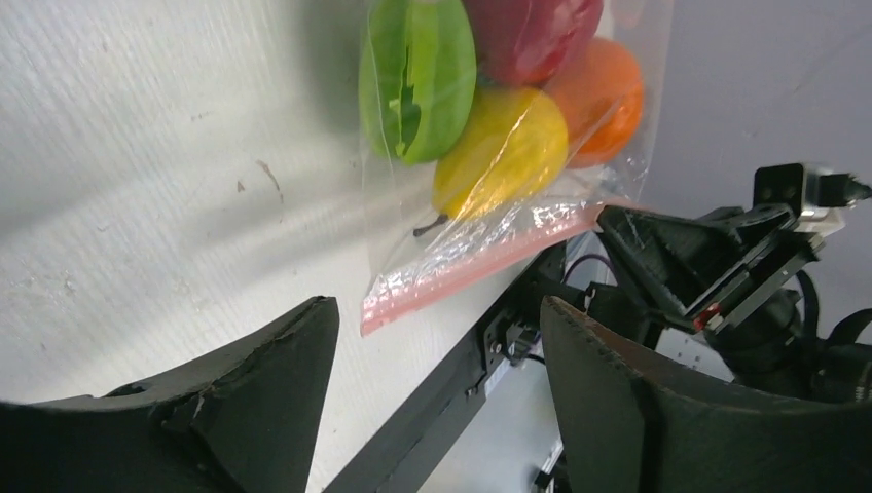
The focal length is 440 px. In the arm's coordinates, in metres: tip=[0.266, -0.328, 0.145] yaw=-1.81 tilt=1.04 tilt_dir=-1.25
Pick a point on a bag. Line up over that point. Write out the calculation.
Bag: pixel (510, 84)
Going straight down, the gripper lands at: (228, 227)
Offset right in the image ≈ 0.112 m
Offset up in the image ≈ 0.064 m
Image right, in the arm's axes = (cos(yaw), sin(yaw)) = (cos(-1.81), sin(-1.81)) = (-0.237, -0.972)
Image up, in the arm's axes = (-sin(yaw), cos(yaw)) = (0.972, -0.237)
Move = offset right * image right + offset up * image up = 0.112 * (-0.237, -0.972) + 0.064 * (0.972, -0.237) = (0.036, -0.124) m
Target = tip + move = (0.266, -0.328) + (0.036, -0.124) = (0.302, -0.452) m
Length of the move = sqrt(0.036^2 + (-0.124)^2) = 0.129 m
Lined up before the move (within 0.02 m)? 0.129 >= 0.02, so no
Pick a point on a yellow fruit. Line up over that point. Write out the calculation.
Yellow fruit: pixel (504, 161)
Going straight down, the gripper lands at: (228, 227)
Offset right in the image ≈ 0.102 m
Offset up in the image ≈ 0.027 m
Image right, in the arm's axes = (cos(yaw), sin(yaw)) = (cos(-1.81), sin(-1.81)) = (-0.237, -0.972)
Image up, in the arm's axes = (-sin(yaw), cos(yaw)) = (0.972, -0.237)
Move = offset right * image right + offset up * image up = 0.102 * (-0.237, -0.972) + 0.027 * (0.972, -0.237) = (0.002, -0.106) m
Target = tip + move = (0.266, -0.328) + (0.002, -0.106) = (0.268, -0.434) m
Length of the move = sqrt(0.002^2 + (-0.106)^2) = 0.106 m
Lined up before the move (within 0.02 m)? 0.106 >= 0.02, so no
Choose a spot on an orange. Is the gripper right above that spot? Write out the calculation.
Orange: pixel (594, 87)
Going straight down, the gripper lands at: (228, 227)
Offset right in the image ≈ 0.167 m
Offset up in the image ≈ 0.061 m
Image right, in the arm's axes = (cos(yaw), sin(yaw)) = (cos(-1.81), sin(-1.81)) = (-0.237, -0.972)
Image up, in the arm's axes = (-sin(yaw), cos(yaw)) = (0.972, -0.237)
Move = offset right * image right + offset up * image up = 0.167 * (-0.237, -0.972) + 0.061 * (0.972, -0.237) = (0.020, -0.177) m
Target = tip + move = (0.266, -0.328) + (0.020, -0.177) = (0.286, -0.505) m
Length of the move = sqrt(0.020^2 + (-0.177)^2) = 0.178 m
Lined up (within 0.02 m)? 0.178 >= 0.02, so no
